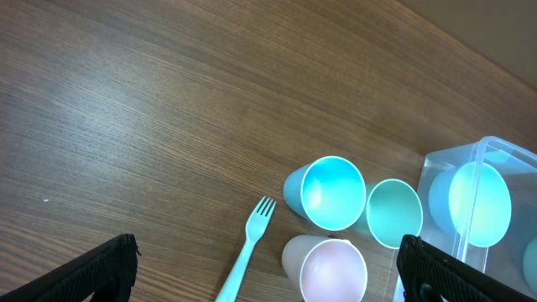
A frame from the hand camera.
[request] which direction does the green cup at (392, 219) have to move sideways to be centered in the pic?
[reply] left
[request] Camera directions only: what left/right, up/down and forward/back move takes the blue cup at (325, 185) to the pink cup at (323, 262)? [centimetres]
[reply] left 1.4 / down 7.5 / back 6.1
